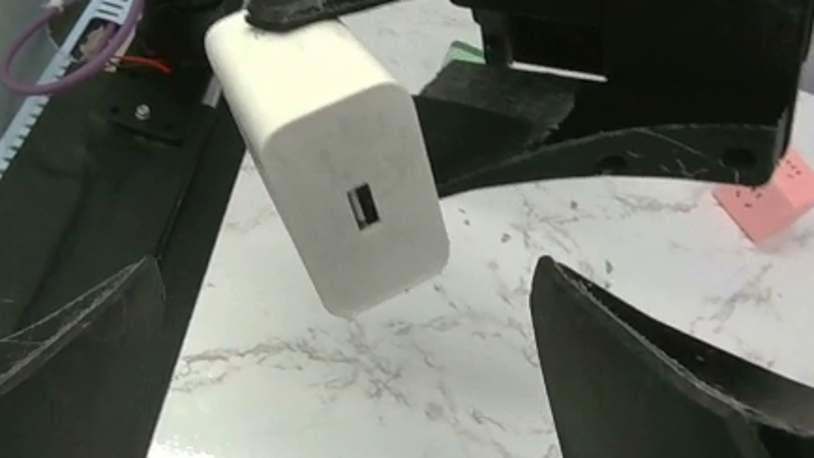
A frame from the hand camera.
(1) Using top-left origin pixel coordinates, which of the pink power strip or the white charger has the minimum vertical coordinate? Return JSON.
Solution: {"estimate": "the white charger"}
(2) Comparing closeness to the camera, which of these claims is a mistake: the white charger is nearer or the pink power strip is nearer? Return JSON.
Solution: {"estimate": "the pink power strip is nearer"}
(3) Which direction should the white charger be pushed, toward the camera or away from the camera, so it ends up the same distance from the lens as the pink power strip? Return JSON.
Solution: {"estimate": "away from the camera"}
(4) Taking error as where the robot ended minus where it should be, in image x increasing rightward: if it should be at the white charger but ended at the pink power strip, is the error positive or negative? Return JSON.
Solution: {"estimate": "positive"}
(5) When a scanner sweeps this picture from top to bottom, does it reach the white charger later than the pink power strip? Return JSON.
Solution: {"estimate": "no"}
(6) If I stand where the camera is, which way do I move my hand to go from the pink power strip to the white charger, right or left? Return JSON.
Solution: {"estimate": "left"}
